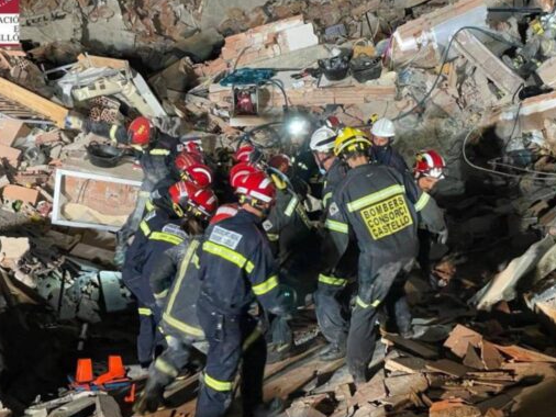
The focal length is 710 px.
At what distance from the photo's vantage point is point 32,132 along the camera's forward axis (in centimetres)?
961

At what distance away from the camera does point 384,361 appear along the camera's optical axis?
5.64m

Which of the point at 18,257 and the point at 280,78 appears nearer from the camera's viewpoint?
the point at 18,257

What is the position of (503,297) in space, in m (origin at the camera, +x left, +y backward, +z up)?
(-2.13, -6.69, -0.85)

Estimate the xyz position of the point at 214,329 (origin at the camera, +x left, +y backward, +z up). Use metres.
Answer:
(0.42, -4.78, -0.81)

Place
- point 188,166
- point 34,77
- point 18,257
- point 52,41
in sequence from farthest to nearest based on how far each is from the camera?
1. point 52,41
2. point 34,77
3. point 18,257
4. point 188,166

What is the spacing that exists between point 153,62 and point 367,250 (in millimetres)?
8359

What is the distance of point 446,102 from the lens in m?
10.2

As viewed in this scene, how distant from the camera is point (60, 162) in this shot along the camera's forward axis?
907 centimetres

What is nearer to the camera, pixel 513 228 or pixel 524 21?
pixel 513 228

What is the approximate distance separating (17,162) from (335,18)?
6757mm

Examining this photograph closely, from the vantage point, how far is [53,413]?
18.8 ft

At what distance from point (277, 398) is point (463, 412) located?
1601 mm

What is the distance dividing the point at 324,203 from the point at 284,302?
57.5 inches

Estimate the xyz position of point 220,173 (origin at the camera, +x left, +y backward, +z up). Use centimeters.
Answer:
(65, -800, 39)

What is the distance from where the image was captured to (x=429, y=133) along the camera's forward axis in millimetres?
10029

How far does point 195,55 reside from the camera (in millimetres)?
13019

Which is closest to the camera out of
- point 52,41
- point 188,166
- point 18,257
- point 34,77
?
point 188,166

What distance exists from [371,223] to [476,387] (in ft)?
4.57

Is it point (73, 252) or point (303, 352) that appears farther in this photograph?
point (73, 252)

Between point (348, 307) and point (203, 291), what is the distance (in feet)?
7.62

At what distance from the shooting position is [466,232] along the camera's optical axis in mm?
8932

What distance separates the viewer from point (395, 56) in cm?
1088
